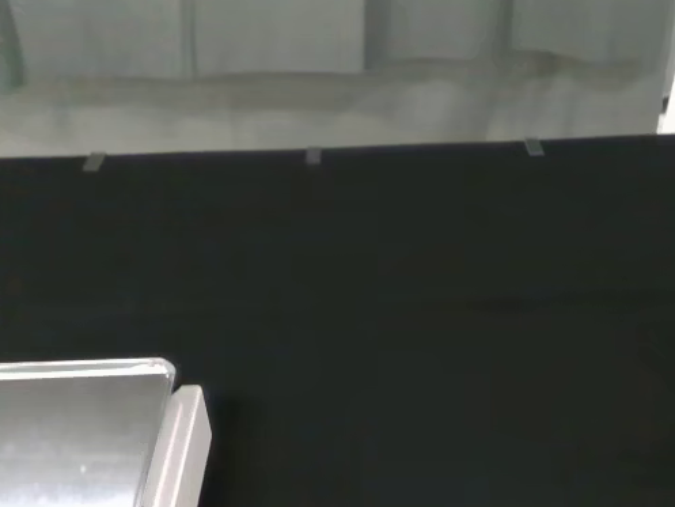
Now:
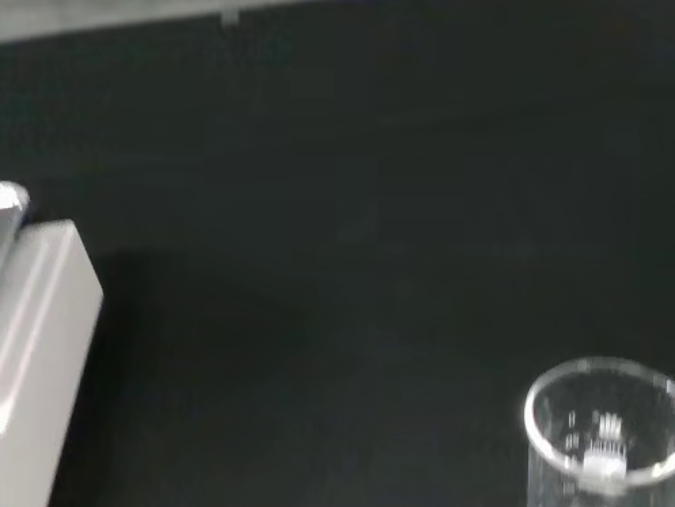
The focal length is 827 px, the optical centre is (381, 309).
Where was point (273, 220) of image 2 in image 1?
[341, 381]
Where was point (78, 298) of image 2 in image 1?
[199, 449]
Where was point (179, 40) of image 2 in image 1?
[270, 178]
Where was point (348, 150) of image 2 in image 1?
[403, 318]
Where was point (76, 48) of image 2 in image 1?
[184, 174]
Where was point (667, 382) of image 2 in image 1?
out of view
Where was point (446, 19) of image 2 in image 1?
[492, 189]
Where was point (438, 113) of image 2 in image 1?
[477, 291]
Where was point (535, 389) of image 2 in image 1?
out of view
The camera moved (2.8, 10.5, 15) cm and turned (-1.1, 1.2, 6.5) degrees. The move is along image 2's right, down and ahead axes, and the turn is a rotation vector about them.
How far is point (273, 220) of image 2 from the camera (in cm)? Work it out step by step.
In image 1: (341, 381)
Lens distortion: small
With the camera's turn undone = (341, 381) rotated by (1.1, -1.2, -6.5) degrees = (331, 370)
Disparity in y = 370 − 220 = 150 px
Pixels from centre = 370 − 309 = 61 px
Depth = (focal length × move down − pixels from centre × move ahead) ÷ disparity = (827 × 10.5 − 61 × 15) ÷ 150 = (8683.5 − 915) ÷ 150 = 7768.5 ÷ 150 = 51.8 cm
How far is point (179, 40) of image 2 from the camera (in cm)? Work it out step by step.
In image 1: (270, 178)
Lens distortion: small
With the camera's turn undone = (270, 178) rotated by (1.1, -1.2, -6.5) degrees = (237, 176)
Disparity in y = 176 − 40 = 136 px
Pixels from centre = 176 − 309 = -133 px
Depth = (focal length × move down − pixels from centre × move ahead) ÷ disparity = (827 × 10.5 − (-133) × 15) ÷ 136 = (8683.5 − (-1995)) ÷ 136 = 10678.5 ÷ 136 = 78.5 cm
